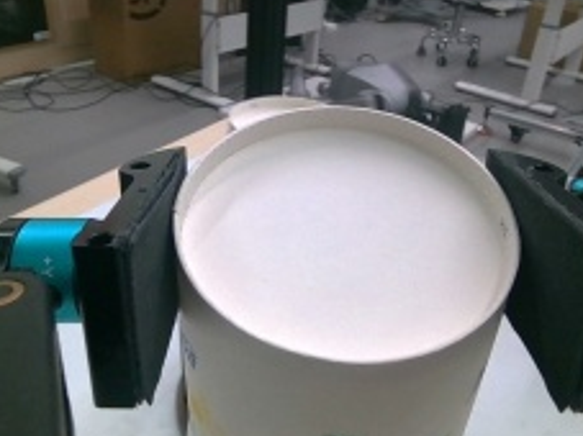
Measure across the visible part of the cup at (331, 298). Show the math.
Actual span ≈ 4.7 cm
Opposite edges: (181, 298), (504, 298)
Span in pixels = 504 - 181 = 323 px
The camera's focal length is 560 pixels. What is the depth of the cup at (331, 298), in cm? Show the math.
Distance from the camera = focal length × actual span / span in pixels = 560 × 4.7 / 323 = 8.1 cm
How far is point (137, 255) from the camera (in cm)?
7.5
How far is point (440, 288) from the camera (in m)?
0.082
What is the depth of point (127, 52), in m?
2.516
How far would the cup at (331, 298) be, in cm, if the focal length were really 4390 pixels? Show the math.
Distance from the camera = focal length × actual span / span in pixels = 4390 × 4.7 / 323 = 63.9 cm
